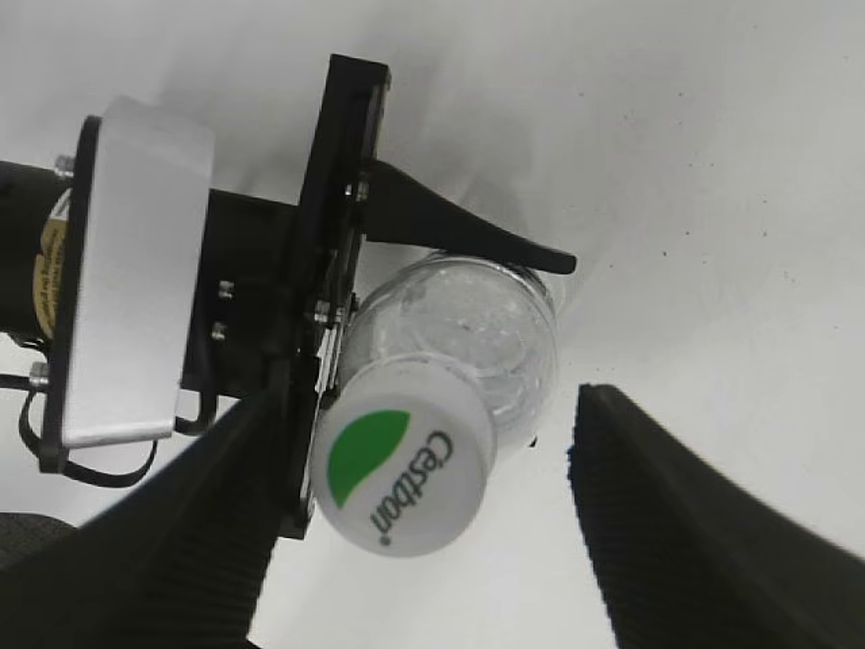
### How far must I translate sideways so my jaws align with the cap located at (400,461)? (in mm) Number only. Use signs: + is left.
5

